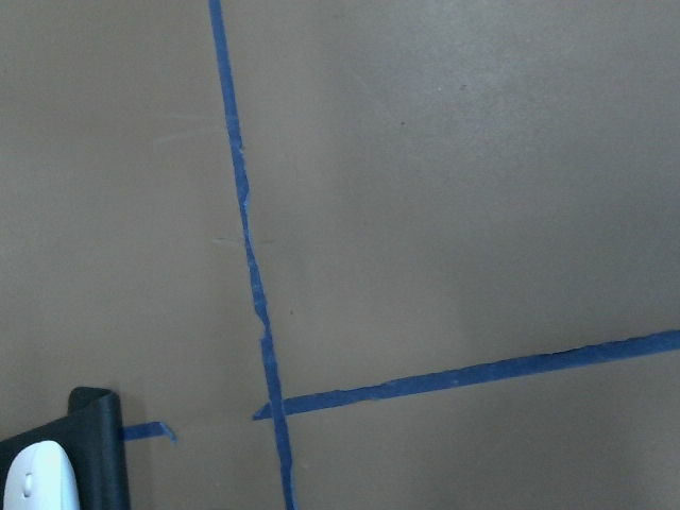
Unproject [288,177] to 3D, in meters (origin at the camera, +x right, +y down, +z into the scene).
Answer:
(-0.036, -0.051, 0.332)

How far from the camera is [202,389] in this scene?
1.102 ft

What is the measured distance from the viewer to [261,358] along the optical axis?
32.4 centimetres

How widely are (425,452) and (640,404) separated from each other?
116mm

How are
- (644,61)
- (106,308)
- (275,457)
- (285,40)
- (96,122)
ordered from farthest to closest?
1. (96,122)
2. (106,308)
3. (285,40)
4. (275,457)
5. (644,61)

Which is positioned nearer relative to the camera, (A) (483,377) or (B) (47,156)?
(A) (483,377)

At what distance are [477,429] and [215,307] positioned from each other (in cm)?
18.6

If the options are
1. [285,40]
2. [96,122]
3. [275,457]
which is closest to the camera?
[275,457]

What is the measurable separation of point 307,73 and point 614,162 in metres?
0.199

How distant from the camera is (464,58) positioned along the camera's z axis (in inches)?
11.87

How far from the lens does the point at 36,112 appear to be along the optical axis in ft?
1.378

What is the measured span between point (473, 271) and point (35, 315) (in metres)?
0.342

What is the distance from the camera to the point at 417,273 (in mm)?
296

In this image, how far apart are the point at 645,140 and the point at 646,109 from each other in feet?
0.056

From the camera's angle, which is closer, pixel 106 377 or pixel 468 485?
pixel 468 485

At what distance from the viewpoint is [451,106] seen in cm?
30.1

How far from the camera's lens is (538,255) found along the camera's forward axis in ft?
0.903

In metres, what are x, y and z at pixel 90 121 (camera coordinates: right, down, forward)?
(-0.203, -0.107, 0.398)

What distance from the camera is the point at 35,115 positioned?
1.378 feet

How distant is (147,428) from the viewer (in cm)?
34.7

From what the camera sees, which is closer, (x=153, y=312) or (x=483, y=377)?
(x=483, y=377)

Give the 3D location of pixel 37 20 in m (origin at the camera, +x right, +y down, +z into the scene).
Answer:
(-0.269, -0.207, 0.433)

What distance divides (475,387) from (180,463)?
20.6 cm
